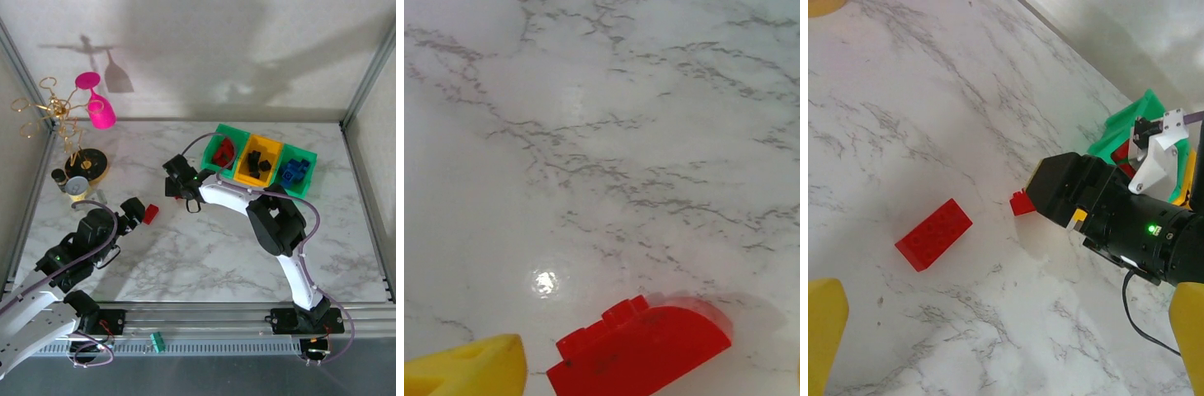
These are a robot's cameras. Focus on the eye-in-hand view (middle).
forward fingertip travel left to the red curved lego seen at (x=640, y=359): 1.2 cm
